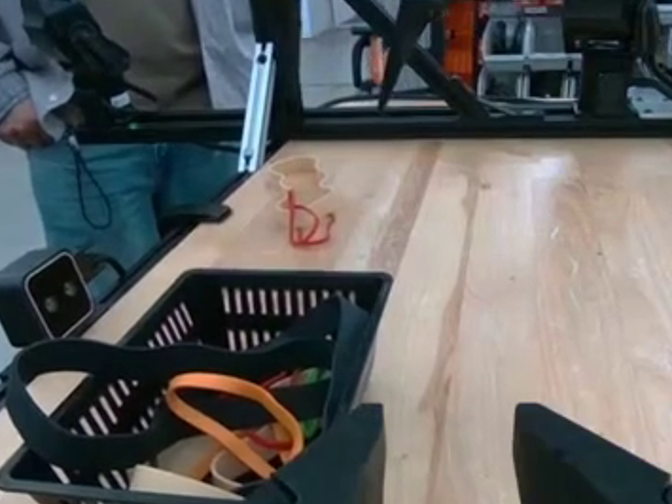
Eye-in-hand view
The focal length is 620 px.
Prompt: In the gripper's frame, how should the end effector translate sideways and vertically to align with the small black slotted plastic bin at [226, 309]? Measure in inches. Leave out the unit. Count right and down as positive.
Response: -3.8, 2.1

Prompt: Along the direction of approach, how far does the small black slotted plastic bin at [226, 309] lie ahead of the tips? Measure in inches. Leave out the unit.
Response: 8.3

